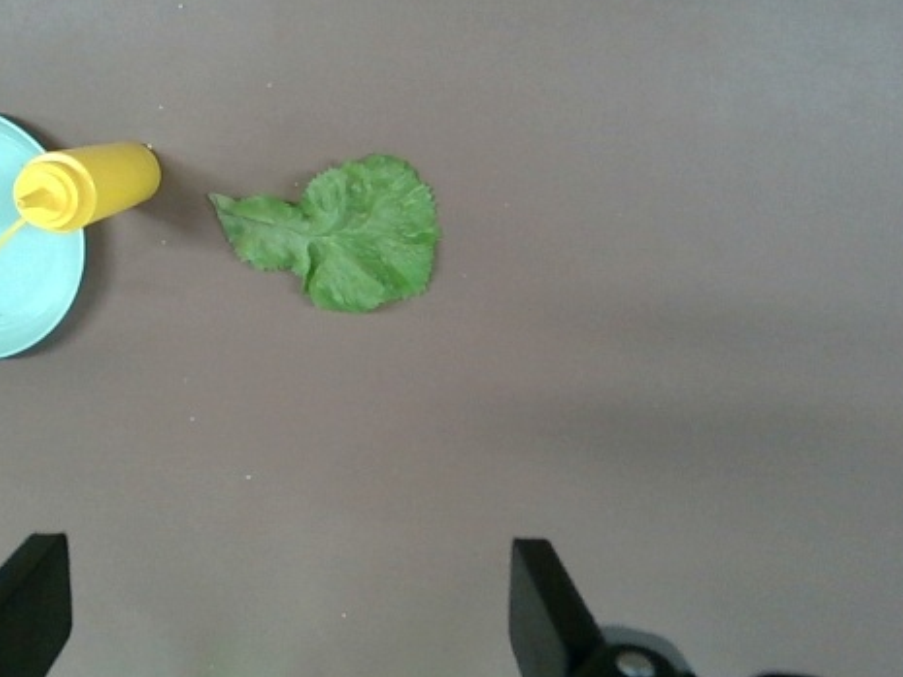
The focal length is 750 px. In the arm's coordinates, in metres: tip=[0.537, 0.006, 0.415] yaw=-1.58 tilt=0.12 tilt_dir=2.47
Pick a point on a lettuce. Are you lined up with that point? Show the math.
Lettuce: at (338, 229)
Going straight down, the gripper lands at: (366, 249)
Error right in the picture ≈ -0.021 m
Error up in the picture ≈ 0.015 m
Picture right, in the arm's axes = (cos(yaw), sin(yaw)) = (cos(-1.58), sin(-1.58)) = (-0.009, -1.000)
Picture up, in the arm's axes = (-sin(yaw), cos(yaw)) = (1.000, -0.009)
Move = error right × picture right + error up × picture up = -0.021 × (-0.009, -1.000) + 0.015 × (1.000, -0.009) = (0.015, 0.021) m
Target = tip + move = (0.537, 0.006) + (0.015, 0.021) = (0.552, 0.027) m
Distance to move = √(0.015² + 0.021²) = 0.026 m
Lined up (within 0.02 m)? 0.026 ≥ 0.02, so no
